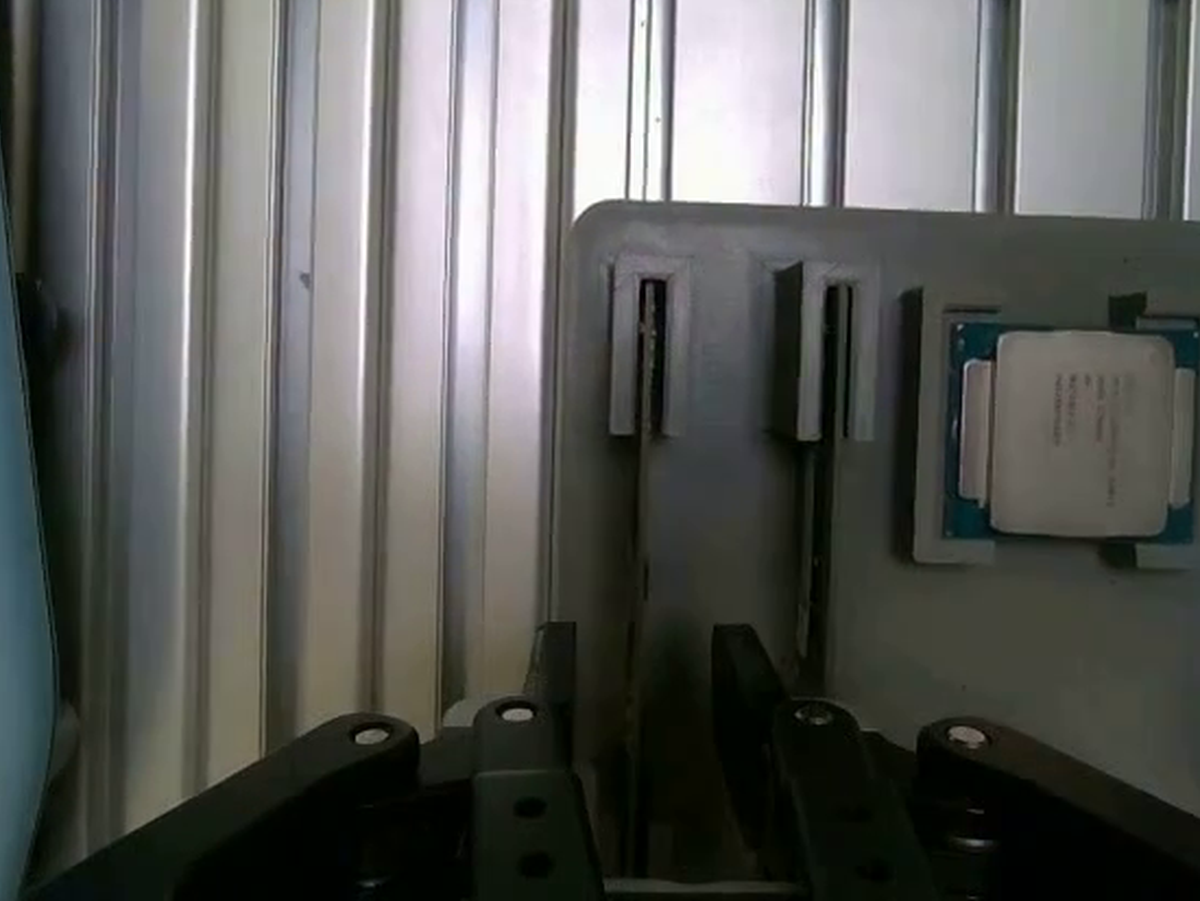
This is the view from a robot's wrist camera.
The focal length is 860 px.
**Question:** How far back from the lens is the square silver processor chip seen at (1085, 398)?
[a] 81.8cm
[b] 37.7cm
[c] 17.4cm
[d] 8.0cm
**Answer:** [c] 17.4cm

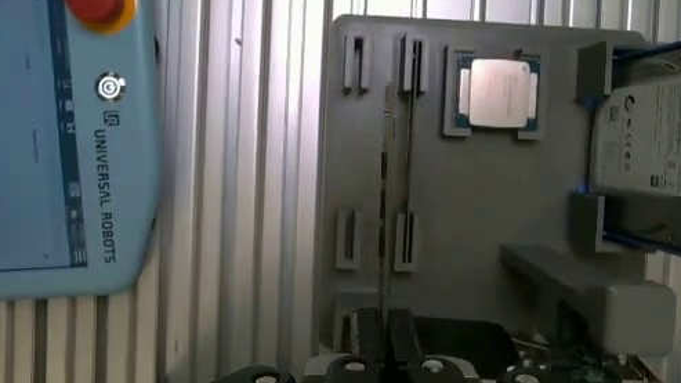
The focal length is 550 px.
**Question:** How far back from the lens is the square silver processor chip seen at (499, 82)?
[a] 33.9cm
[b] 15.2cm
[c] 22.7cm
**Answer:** [a] 33.9cm

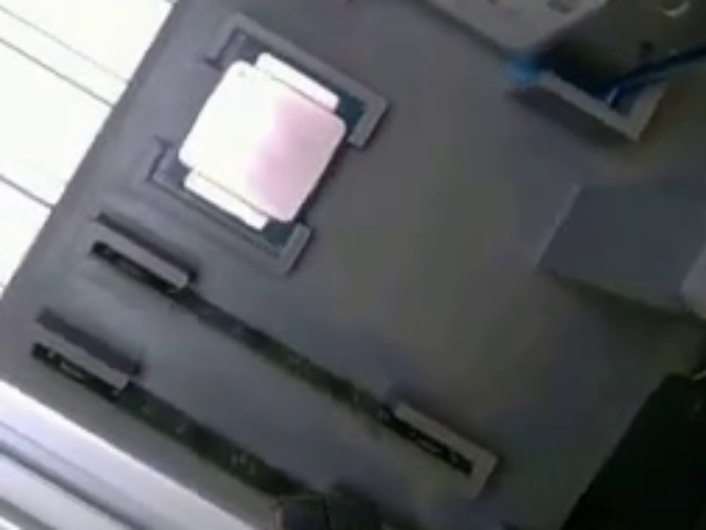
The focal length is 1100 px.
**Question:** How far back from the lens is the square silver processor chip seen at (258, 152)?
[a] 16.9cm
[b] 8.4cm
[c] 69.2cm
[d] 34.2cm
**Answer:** [d] 34.2cm

